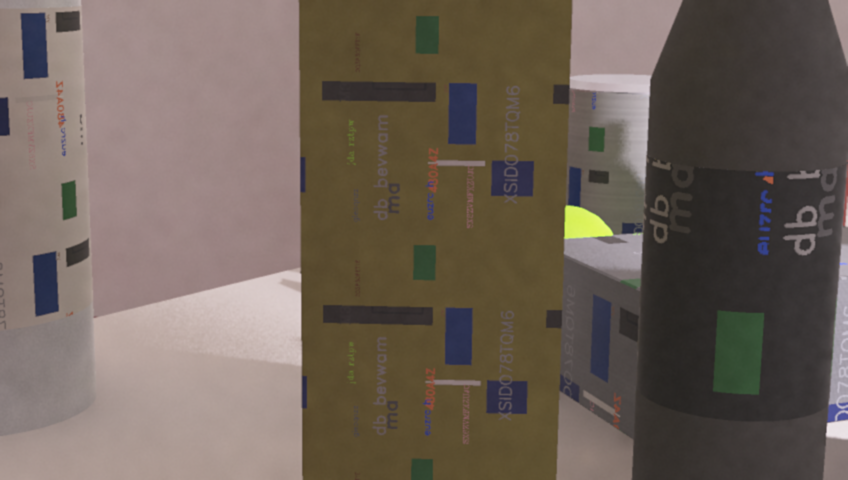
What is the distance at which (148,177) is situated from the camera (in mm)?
4070

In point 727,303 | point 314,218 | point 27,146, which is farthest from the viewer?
point 27,146

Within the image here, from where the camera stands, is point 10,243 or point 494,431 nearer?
point 494,431

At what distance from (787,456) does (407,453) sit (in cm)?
12.4

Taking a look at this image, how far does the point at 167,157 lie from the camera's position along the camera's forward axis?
4046mm

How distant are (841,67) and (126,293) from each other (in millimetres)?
3925

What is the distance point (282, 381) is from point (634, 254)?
0.509ft

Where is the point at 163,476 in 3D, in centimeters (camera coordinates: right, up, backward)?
(-8.9, -8.1, -45.3)

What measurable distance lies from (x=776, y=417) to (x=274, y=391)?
223 mm

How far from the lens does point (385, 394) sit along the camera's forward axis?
0.35 metres

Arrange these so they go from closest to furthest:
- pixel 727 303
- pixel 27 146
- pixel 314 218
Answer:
pixel 314 218 → pixel 727 303 → pixel 27 146

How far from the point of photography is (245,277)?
407.6 cm

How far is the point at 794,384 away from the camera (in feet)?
1.29

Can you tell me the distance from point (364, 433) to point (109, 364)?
258 millimetres

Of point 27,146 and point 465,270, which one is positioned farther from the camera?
point 27,146

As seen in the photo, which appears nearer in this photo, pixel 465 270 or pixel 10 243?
pixel 465 270

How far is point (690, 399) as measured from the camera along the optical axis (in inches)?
15.71

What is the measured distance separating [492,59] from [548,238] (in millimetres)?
47

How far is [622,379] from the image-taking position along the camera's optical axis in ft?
1.63

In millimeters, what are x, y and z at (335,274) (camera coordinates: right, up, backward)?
(-23, -9, -341)

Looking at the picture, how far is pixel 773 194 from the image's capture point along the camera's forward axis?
38.0cm

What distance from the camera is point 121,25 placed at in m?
3.99

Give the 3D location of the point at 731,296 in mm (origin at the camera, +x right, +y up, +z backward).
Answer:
(90, -16, -388)
